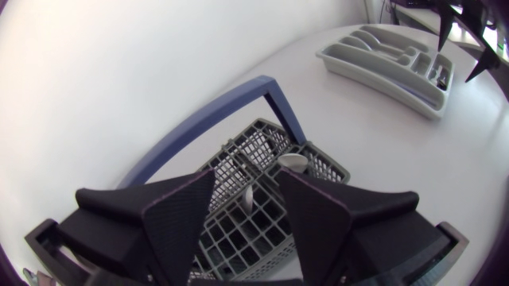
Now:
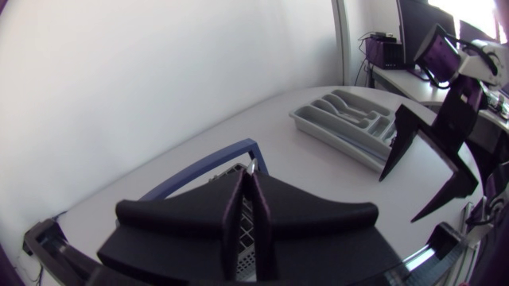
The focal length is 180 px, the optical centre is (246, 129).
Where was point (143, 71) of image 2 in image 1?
[141, 40]
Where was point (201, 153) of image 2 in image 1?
hidden
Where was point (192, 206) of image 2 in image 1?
on the gripper
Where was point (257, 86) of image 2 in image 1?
[274, 32]
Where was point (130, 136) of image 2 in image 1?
[141, 112]
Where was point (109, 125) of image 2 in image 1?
[117, 107]
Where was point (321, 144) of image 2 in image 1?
[360, 86]
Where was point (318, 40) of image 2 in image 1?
out of view
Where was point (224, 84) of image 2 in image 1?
[236, 34]
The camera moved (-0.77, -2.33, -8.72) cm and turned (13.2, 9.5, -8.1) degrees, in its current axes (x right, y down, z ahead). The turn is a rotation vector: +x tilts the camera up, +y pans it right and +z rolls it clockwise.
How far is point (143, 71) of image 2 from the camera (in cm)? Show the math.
Match in image 1: (141, 40)
Lens distortion: too large to triangulate
Depth ≈ 52.3 cm
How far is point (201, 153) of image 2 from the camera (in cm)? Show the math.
Match in image 1: hidden, so can't triangulate
Depth ≈ 58.9 cm
